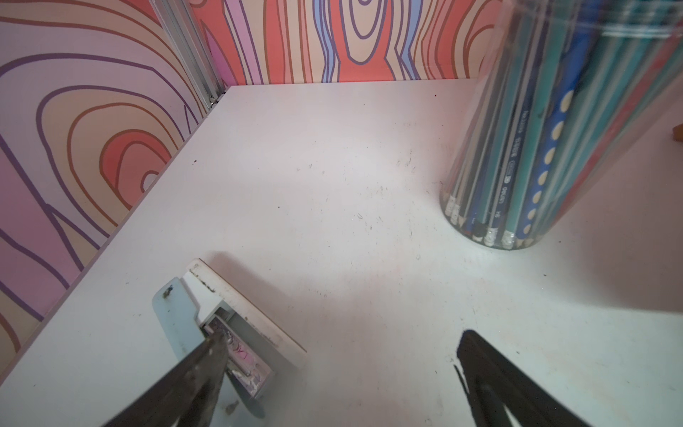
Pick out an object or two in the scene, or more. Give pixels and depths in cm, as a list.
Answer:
- pale stapler [237,314]: 14.7 cm

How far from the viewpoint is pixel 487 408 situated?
80mm

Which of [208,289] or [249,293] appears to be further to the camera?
[249,293]

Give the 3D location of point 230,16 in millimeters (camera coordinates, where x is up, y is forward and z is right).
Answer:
(260, 344, -161)

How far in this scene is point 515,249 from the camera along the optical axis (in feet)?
0.591

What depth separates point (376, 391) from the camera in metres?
0.137

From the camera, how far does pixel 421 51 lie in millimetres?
357

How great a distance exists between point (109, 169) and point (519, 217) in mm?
410

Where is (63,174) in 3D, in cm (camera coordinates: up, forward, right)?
(3.3, 23.7, -27.7)

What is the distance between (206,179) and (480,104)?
10.12 inches

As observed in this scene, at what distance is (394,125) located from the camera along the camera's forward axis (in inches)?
11.43

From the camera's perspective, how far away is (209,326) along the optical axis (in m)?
0.143

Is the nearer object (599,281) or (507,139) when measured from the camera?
(507,139)

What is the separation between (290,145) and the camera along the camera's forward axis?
28.3cm

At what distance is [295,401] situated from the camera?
137 millimetres

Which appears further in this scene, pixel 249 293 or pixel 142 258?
pixel 142 258

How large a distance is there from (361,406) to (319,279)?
7.6cm

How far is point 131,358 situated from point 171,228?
100 mm
